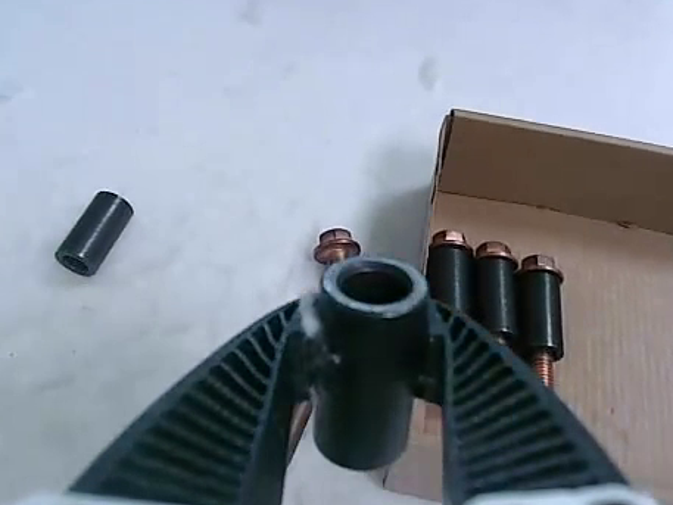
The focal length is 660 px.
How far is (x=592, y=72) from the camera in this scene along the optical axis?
1.237 ft

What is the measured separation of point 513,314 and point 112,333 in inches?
6.33

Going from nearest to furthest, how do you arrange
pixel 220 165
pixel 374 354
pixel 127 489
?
pixel 127 489 < pixel 374 354 < pixel 220 165

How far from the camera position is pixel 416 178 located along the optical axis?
32.7 cm

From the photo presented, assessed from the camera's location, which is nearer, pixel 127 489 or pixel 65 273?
pixel 127 489

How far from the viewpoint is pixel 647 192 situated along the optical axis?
11.48 inches

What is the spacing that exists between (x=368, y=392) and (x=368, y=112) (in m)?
0.253

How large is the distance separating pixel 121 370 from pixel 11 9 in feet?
0.824

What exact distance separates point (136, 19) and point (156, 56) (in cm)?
3.7

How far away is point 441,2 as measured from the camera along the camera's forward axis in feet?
1.349

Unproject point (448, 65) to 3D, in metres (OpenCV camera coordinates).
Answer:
(0.065, -0.109, 0.377)

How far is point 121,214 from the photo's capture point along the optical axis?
0.295 m

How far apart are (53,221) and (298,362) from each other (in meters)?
0.224

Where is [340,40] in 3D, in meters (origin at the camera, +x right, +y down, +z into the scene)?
(0.002, -0.125, 0.387)

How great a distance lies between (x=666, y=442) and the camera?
0.252 m

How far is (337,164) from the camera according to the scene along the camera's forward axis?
0.331 meters

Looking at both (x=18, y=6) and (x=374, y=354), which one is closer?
(x=374, y=354)

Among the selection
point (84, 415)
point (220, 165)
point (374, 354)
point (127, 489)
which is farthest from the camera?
point (220, 165)

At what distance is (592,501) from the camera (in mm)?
78

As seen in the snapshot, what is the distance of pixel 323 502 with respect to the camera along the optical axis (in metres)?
0.239

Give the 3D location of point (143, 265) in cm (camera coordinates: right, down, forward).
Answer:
(-8.3, 0.5, 29.4)

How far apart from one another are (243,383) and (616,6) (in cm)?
40.6

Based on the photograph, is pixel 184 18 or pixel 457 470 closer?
pixel 457 470
